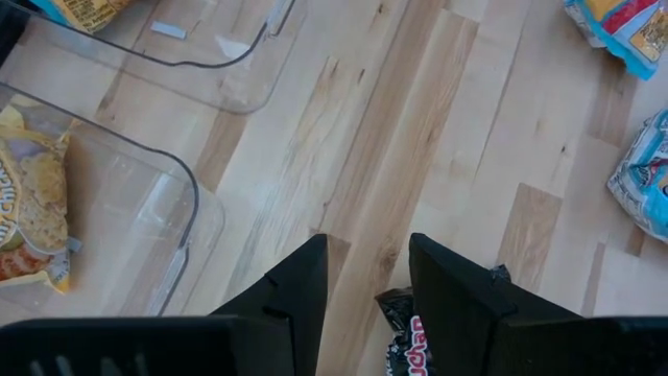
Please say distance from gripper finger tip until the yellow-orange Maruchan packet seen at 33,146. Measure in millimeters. The gap is 292 millimeters.
